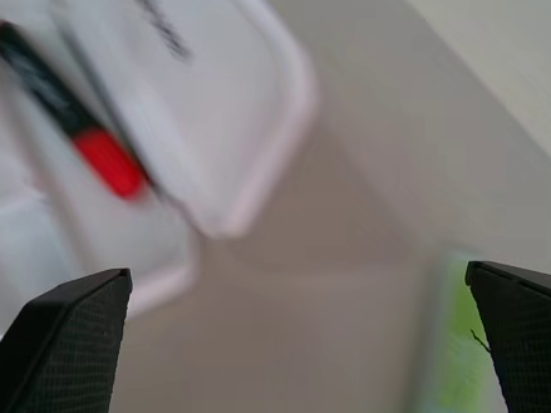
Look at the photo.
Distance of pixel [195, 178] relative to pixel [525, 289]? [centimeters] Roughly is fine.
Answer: approximately 15 cm
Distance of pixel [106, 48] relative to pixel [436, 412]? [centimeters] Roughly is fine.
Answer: approximately 23 cm
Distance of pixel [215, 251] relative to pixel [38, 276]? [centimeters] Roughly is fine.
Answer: approximately 8 cm
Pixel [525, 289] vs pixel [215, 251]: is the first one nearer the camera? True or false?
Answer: true
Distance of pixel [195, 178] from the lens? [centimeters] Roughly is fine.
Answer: approximately 21 cm
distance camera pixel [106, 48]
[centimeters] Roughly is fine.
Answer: approximately 25 cm
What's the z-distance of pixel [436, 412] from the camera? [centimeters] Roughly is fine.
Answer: approximately 19 cm
